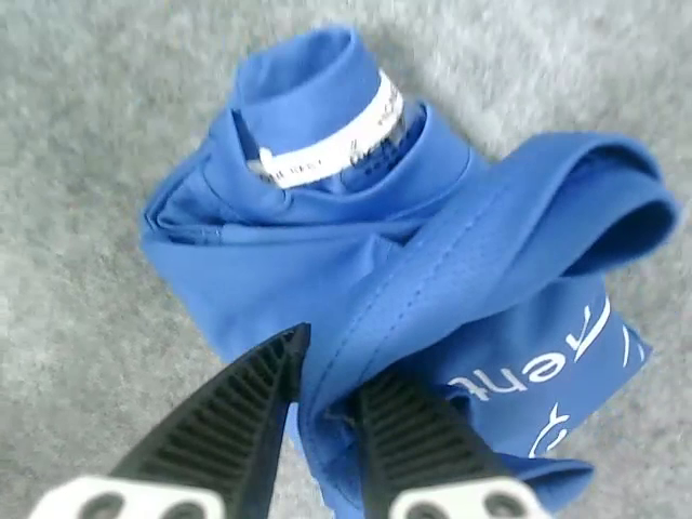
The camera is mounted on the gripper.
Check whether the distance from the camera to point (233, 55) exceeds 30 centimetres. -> nope
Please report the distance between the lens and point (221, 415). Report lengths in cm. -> 9.4 centimetres
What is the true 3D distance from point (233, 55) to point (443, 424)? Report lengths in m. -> 0.137 metres
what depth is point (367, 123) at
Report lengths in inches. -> 6.0 inches
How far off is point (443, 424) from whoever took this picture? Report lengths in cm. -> 9.4 centimetres
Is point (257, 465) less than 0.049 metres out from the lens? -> nope
